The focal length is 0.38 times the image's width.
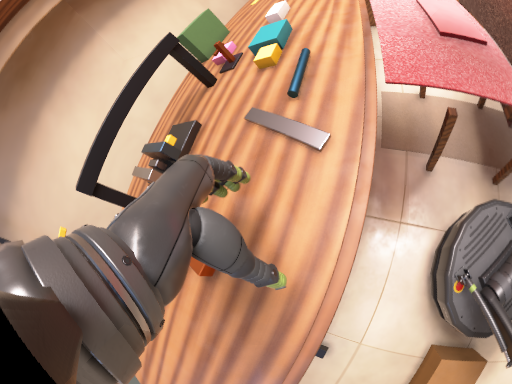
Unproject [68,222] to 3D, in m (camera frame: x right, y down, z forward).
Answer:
(-0.960, 0.156, 0.663)

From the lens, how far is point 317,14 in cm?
39.2

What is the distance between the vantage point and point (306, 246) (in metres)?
0.23

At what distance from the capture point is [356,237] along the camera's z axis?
0.643 ft

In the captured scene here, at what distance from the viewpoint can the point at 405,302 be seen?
1.932 ft

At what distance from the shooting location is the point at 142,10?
68.1 cm

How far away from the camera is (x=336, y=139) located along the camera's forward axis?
0.25 m

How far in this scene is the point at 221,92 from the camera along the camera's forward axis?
465 millimetres

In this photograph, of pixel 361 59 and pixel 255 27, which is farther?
pixel 255 27

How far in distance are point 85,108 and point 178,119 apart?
651 millimetres

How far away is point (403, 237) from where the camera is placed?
699mm

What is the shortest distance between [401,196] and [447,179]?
0.29 meters

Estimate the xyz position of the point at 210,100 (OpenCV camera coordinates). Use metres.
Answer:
(-0.124, -0.248, 0.481)

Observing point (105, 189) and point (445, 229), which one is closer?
point (105, 189)

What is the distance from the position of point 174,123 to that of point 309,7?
612 millimetres

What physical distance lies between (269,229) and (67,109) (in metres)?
1.09

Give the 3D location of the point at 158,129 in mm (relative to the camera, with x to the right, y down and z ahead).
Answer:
(-357, -229, 630)

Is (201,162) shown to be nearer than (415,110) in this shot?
Yes

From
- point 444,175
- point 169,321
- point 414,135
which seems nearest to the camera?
point 169,321

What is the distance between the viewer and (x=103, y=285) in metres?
0.04

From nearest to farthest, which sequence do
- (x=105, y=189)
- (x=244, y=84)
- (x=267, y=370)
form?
(x=267, y=370)
(x=105, y=189)
(x=244, y=84)

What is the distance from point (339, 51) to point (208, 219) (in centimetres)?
41.0

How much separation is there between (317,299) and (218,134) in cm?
35.5
